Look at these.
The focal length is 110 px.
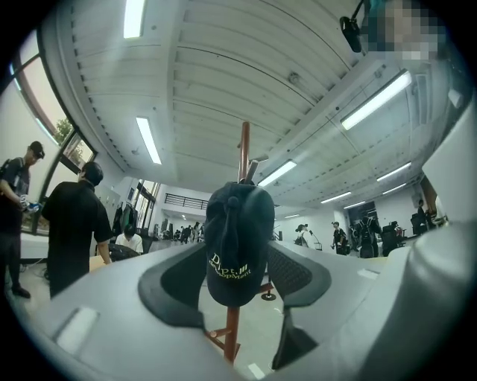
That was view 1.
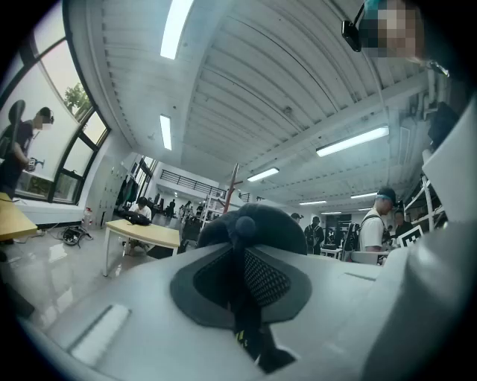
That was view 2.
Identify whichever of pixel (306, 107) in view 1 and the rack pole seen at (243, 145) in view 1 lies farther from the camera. Pixel (306, 107) in view 1
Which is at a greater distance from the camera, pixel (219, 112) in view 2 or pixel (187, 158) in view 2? Pixel (187, 158) in view 2
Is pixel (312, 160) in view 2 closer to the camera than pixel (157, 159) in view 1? No
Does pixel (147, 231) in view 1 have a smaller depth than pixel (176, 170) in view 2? Yes
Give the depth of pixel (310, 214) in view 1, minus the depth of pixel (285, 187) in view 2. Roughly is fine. 1.0 m
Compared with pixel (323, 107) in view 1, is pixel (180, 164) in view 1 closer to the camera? No
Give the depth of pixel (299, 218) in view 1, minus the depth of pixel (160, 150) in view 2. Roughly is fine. 2.1 m
